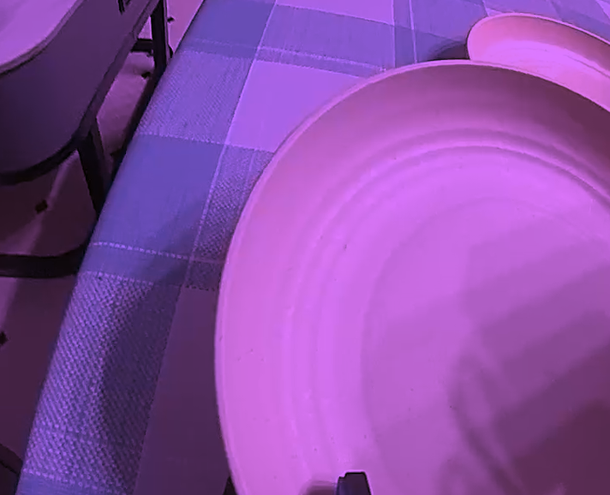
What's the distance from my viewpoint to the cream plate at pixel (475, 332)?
about 152 millimetres
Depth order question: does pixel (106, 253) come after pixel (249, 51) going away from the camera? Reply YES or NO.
NO
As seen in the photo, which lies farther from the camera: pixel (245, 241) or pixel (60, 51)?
pixel (60, 51)
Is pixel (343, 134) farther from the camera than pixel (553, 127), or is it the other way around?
pixel (553, 127)
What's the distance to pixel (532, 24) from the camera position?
about 302 millimetres
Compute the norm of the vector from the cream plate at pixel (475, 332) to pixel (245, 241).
about 77 millimetres
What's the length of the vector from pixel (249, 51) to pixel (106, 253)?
about 145 millimetres
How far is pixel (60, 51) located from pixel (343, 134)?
about 429 millimetres
